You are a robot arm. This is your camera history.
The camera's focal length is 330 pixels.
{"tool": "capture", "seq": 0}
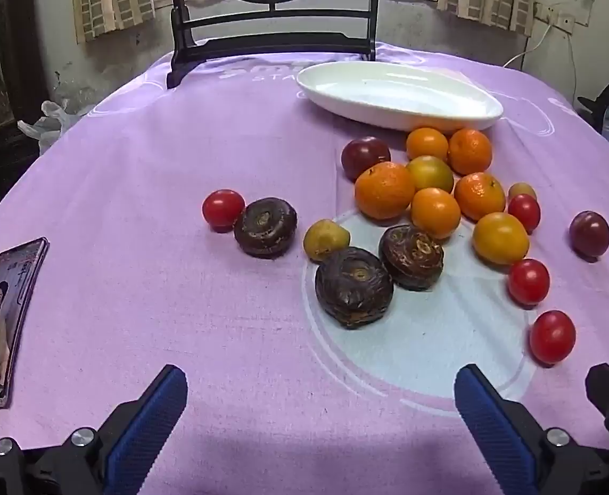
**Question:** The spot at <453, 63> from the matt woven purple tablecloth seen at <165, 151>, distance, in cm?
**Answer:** 55 centimetres

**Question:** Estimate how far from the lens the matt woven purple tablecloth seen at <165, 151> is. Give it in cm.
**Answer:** 32 centimetres

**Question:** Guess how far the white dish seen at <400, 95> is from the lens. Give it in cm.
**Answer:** 41 centimetres

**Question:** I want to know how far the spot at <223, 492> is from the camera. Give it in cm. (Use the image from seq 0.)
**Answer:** 11 centimetres

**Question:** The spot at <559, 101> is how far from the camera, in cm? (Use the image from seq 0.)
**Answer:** 46 centimetres

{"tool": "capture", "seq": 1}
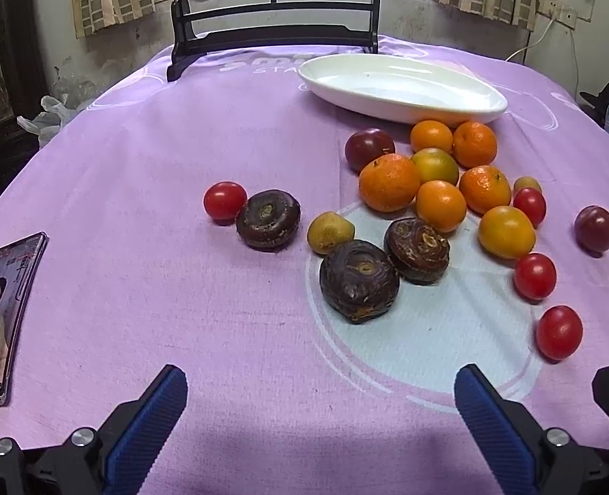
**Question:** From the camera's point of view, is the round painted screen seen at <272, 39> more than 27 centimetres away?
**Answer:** yep

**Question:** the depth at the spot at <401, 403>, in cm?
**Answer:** 14 centimetres

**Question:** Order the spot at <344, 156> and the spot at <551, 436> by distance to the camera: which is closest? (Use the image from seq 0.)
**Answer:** the spot at <551, 436>

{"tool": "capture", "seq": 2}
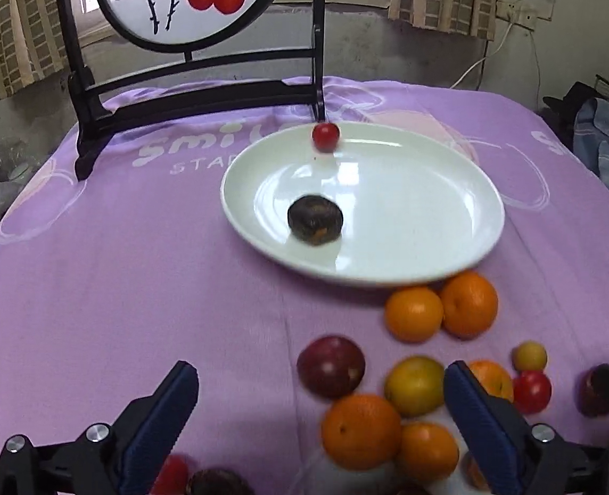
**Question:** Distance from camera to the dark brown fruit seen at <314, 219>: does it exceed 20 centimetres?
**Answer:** yep

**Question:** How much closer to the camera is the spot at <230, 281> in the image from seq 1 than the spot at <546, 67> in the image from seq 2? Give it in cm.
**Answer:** 68 centimetres

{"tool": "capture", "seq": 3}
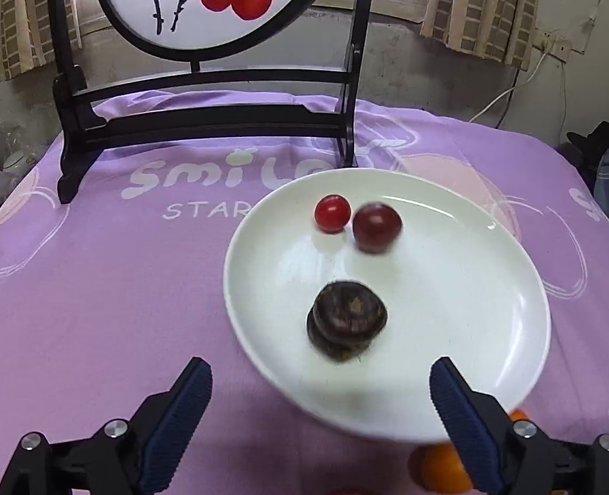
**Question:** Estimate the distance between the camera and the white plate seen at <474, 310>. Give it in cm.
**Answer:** 24 centimetres

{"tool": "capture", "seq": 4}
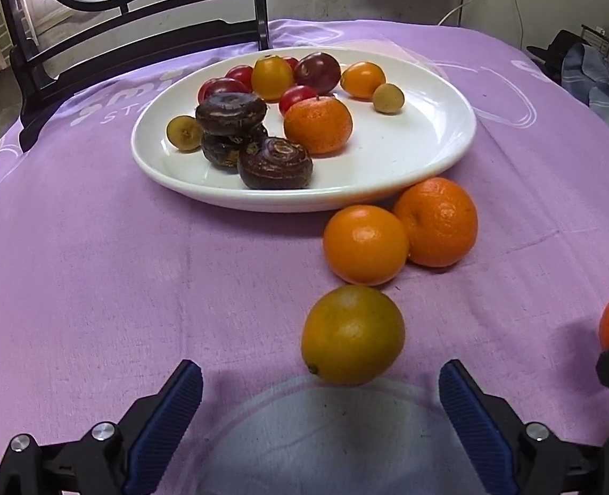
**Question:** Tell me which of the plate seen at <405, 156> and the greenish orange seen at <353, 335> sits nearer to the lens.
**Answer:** the greenish orange

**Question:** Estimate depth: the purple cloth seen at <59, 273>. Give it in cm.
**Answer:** 17 centimetres

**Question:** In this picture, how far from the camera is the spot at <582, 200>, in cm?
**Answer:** 19 centimetres

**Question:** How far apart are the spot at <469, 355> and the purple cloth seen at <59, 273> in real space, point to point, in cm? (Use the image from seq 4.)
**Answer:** 24 centimetres

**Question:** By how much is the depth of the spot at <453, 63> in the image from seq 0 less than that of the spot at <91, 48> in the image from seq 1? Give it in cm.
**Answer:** 46 centimetres

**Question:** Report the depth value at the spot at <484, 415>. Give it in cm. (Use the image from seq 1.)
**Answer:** 8 centimetres

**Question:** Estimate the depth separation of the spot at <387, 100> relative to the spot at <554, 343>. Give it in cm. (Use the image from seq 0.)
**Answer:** 25 centimetres

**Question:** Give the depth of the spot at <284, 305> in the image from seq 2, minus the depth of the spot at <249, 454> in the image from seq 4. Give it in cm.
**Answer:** 12 centimetres

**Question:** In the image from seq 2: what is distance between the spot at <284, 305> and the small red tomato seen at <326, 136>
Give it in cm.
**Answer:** 21 centimetres

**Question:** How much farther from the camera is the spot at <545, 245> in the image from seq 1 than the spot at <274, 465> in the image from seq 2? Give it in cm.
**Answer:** 5 centimetres

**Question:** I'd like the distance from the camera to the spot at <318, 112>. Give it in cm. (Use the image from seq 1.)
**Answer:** 34 centimetres

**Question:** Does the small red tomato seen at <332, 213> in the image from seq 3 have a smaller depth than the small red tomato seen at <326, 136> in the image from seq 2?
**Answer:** yep

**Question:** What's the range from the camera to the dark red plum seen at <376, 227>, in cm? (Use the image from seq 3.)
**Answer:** 25 centimetres

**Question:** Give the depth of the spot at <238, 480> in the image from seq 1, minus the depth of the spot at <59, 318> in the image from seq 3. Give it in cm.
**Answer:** -10 centimetres

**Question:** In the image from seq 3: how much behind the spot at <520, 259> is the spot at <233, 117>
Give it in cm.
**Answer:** 11 centimetres

